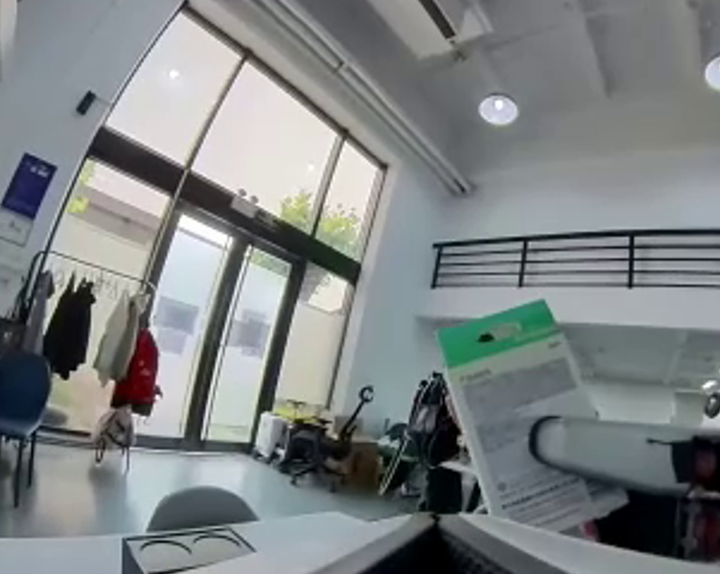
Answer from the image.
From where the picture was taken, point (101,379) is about 259 cm away.
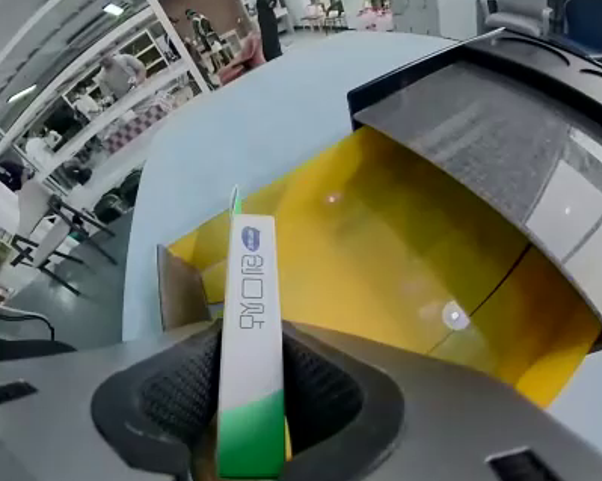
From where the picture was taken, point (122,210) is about 161 cm away.
